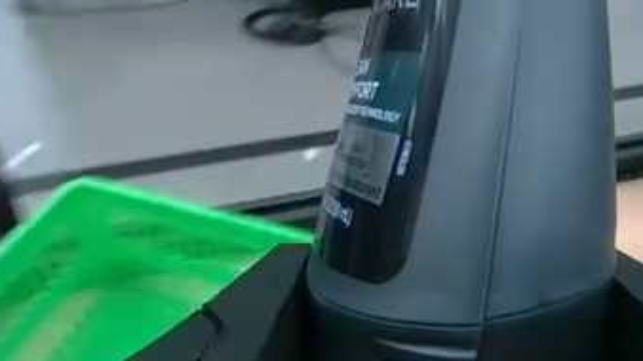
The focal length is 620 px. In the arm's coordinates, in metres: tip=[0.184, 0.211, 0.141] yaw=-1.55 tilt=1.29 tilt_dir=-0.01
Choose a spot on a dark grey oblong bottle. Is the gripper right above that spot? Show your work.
Dark grey oblong bottle: pixel (467, 88)
Spot straight below the gripper: (448, 258)
Offset right in the image ≈ -0.004 m
Offset up in the image ≈ -0.011 m (measured in the arm's xy plane; from this camera angle, the point appears above the landing spot)
Image right, in the arm's axes = (cos(yaw), sin(yaw)) = (cos(-1.55), sin(-1.55)) = (0.021, -1.000)
Image up, in the arm's axes = (-sin(yaw), cos(yaw)) = (1.000, 0.021)
Move = offset right · image right + offset up · image up = -0.004 · (0.021, -1.000) + (-0.011) · (1.000, 0.021) = (-0.011, 0.004) m
Goal = tip + move = (0.184, 0.211) + (-0.011, 0.004) = (0.173, 0.215) m
Distance to move = √((-0.011)² + 0.004²) = 0.012 m
Lined up (within 0.02 m)? 0.012 < 0.02, so yes
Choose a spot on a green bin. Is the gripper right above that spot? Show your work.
Green bin: pixel (65, 285)
Spot straight below the gripper: (448, 258)
Offset right in the image ≈ -0.137 m
Offset up in the image ≈ 0.100 m (measured in the arm's xy plane; from this camera angle, the point appears below the landing spot)
Image right, in the arm's axes = (cos(yaw), sin(yaw)) = (cos(-1.55), sin(-1.55)) = (0.021, -1.000)
Image up, in the arm's axes = (-sin(yaw), cos(yaw)) = (1.000, 0.021)
Move = offset right · image right + offset up · image up = -0.137 · (0.021, -1.000) + 0.100 · (1.000, 0.021) = (0.097, 0.139) m
Goal = tip + move = (0.184, 0.211) + (0.097, 0.139) = (0.281, 0.350) m
Distance to move = √(0.097² + 0.139²) = 0.169 m
Lined up (within 0.02 m)? 0.169 ≥ 0.02, so no
